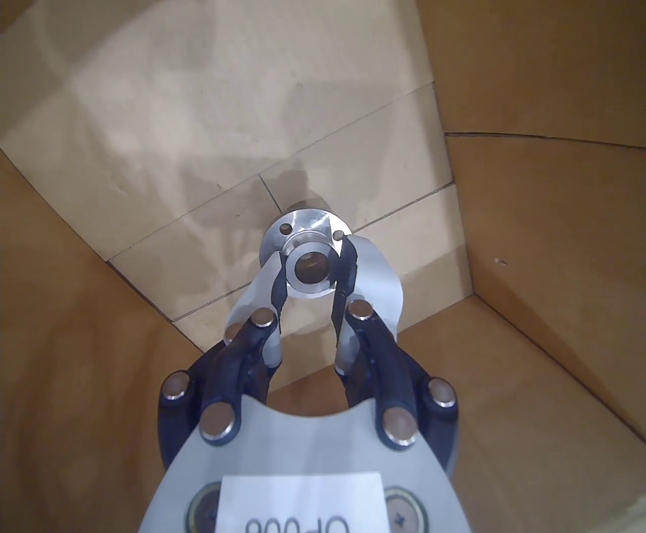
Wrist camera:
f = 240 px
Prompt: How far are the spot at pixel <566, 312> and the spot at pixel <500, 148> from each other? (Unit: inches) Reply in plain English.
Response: distance from the spot at pixel <566, 312> to the spot at pixel <500, 148> is roughly 3.6in

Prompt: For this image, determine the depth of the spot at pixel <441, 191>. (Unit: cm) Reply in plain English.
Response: The range from the camera to the spot at pixel <441, 191> is 15.8cm.

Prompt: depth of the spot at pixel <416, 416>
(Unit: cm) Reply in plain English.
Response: The spot at pixel <416, 416> appears at a camera distance of 6.0cm.

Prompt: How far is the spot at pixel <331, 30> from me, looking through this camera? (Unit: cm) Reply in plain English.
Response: The distance from the camera to the spot at pixel <331, 30> is 11.1cm.

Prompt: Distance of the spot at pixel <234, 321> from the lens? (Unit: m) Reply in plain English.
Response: The distance from the camera to the spot at pixel <234, 321> is 0.092m.

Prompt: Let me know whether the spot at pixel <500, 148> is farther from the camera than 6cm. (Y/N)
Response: Y

